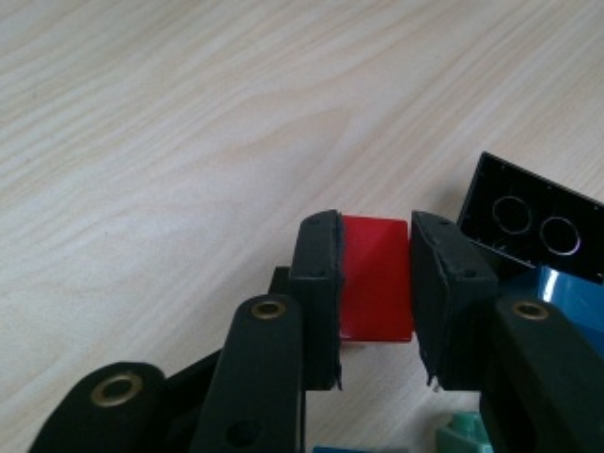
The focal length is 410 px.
Input: Compute the depth of the blue brick at pixel x=591, y=306 in camera coordinates.
Output: 10.3 cm.
Input: What is the distance between the camera and the black brick at pixel x=536, y=219?
Output: 12.3 cm.
Input: I'm checking: the spot at pixel x=250, y=289 further than 30 cm from the camera? True or false?
Output: False.
Input: Out of the red toy brick at pixel x=374, y=278 and the spot at pixel x=591, y=172, which is closer in?
Output: The red toy brick at pixel x=374, y=278.
